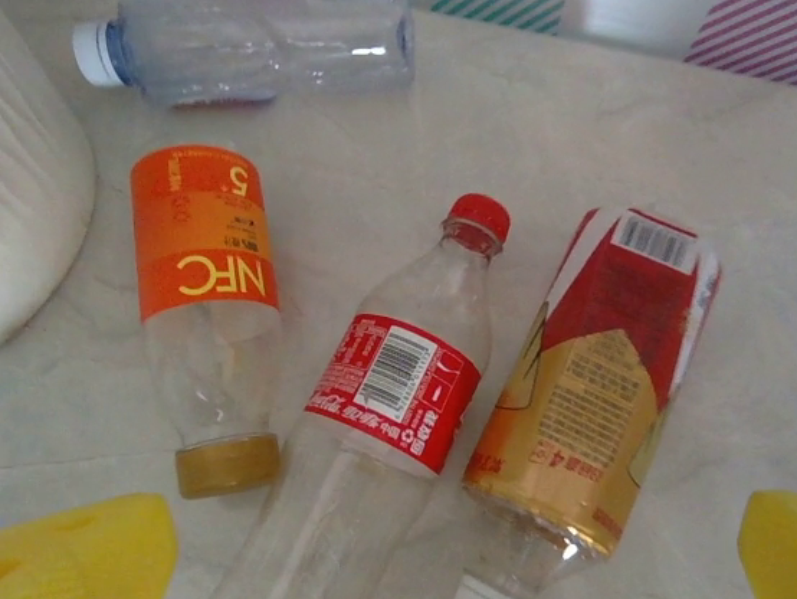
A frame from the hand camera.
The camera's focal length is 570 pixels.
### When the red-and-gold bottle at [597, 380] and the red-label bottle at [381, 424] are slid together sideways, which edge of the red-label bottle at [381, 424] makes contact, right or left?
right

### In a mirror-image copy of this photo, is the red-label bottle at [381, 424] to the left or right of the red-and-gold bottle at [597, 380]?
right

